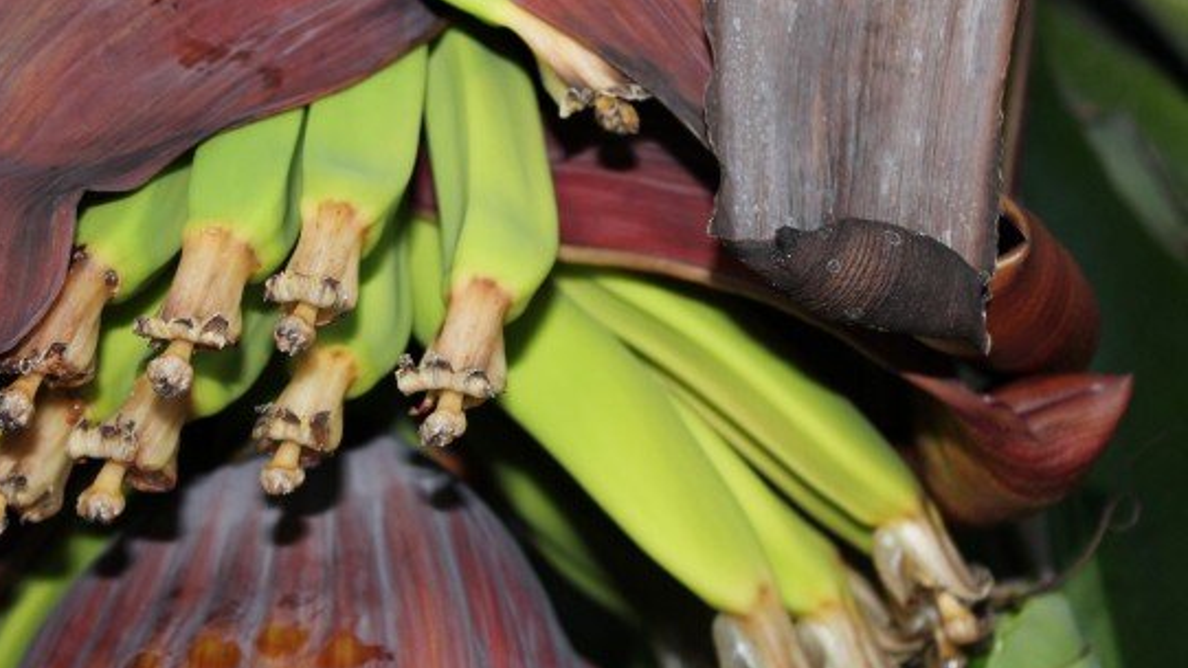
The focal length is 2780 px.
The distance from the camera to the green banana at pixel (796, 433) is 24.6 in.
